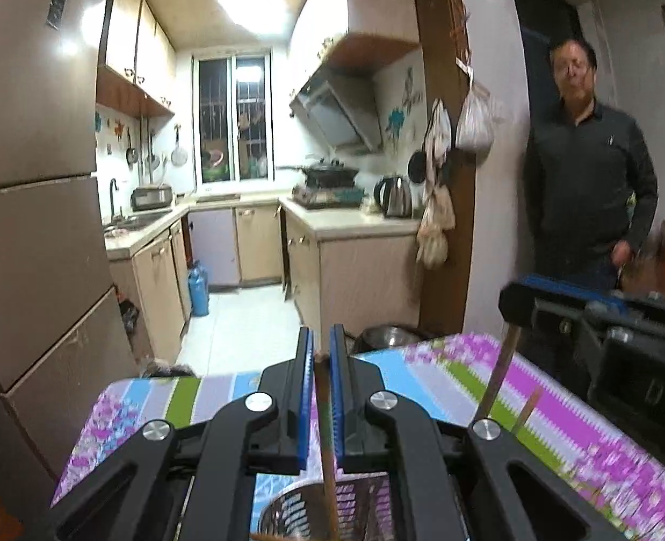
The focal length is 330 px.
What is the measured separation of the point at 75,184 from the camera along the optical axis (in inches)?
24.98

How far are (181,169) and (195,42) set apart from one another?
1.258 meters

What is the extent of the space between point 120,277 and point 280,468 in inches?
57.72

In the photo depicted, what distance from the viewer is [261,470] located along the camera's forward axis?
0.065 metres

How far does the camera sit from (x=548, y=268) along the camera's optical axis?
1117 mm

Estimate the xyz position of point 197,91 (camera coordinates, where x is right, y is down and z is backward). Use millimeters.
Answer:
(-1314, -1742, -2692)

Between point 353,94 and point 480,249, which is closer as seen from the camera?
point 480,249

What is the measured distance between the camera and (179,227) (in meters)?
2.157

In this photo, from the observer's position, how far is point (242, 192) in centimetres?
297.1

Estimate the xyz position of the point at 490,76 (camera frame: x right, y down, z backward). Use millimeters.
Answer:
(660, -791, -1075)

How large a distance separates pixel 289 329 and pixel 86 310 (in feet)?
5.109

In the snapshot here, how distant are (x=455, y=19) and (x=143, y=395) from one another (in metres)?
1.548

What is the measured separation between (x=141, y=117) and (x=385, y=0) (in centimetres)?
239.7

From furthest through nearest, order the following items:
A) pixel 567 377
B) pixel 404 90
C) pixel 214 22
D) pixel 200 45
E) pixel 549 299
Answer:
1. pixel 200 45
2. pixel 214 22
3. pixel 404 90
4. pixel 567 377
5. pixel 549 299

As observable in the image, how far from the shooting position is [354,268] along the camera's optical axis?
1.472 m

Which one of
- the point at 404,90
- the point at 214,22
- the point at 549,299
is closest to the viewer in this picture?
the point at 549,299

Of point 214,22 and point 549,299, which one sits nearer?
point 549,299

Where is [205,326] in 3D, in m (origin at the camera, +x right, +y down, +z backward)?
(-0.895, 0.404, -2.204)

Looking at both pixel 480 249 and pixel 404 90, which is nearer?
pixel 480 249

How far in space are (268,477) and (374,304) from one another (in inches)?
49.89

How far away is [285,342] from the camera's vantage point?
2.010 m

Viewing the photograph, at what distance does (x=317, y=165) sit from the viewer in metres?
2.004

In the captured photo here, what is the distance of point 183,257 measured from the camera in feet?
7.252
